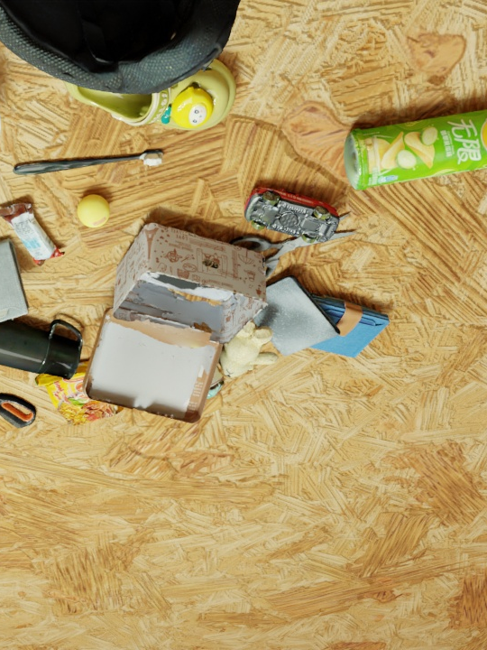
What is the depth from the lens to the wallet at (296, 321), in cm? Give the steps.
Edge pixels: (268, 285), (314, 344)
Physical size across the view ~ 10.6 cm
Apparent size = sqrt((314 - 268)**2 + (344 - 285)**2) = 75 px
Focal length ~ 830 px
Distance from the camera = focal length * physical size / apparent size = 830 * 10.6 / 75 = 117.3 cm
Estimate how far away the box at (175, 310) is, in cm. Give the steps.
Edge pixels: (206, 238), (154, 414)
Physical size across the view ~ 24.7 cm
Apparent size = sqrt((206 - 154)**2 + (414 - 238)**2) = 184 px
Distance from the camera = focal length * physical size / apparent size = 830 * 24.7 / 184 = 111.4 cm
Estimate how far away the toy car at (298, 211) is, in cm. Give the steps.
Edge pixels: (247, 201), (337, 228)
Physical size across the view ~ 11.8 cm
Apparent size = sqrt((337 - 247)**2 + (228 - 201)**2) = 94 px
Distance from the camera = focal length * physical size / apparent size = 830 * 11.8 / 94 = 104.2 cm
